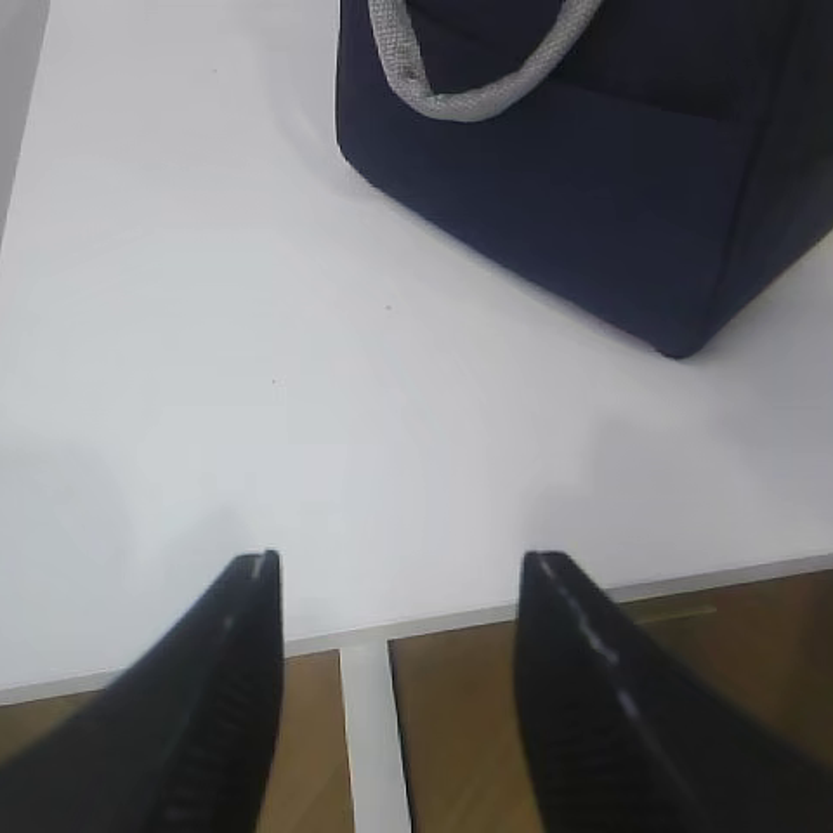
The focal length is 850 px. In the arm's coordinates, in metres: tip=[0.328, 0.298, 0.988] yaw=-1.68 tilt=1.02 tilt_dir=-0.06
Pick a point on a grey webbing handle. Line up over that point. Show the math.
Grey webbing handle: pixel (393, 30)
Going straight down, the gripper lands at: (426, 817)
Offset right in the picture: about -0.005 m
Offset up in the picture: about 0.240 m
Picture right, in the arm's axes = (cos(yaw), sin(yaw)) = (cos(-1.68), sin(-1.68)) = (-0.109, -0.994)
Picture up, in the arm's axes = (-sin(yaw), cos(yaw)) = (0.994, -0.109)
Move = offset right * picture right + offset up * picture up = -0.005 * (-0.109, -0.994) + 0.240 * (0.994, -0.109) = (0.239, -0.021) m
New position = tip + move = (0.328, 0.298) + (0.239, -0.021) = (0.567, 0.277) m
Distance to move = sqrt(0.239^2 + (-0.021)^2) = 0.240 m
Already lined up (within 0.02 m)? 0.240 >= 0.02, so no
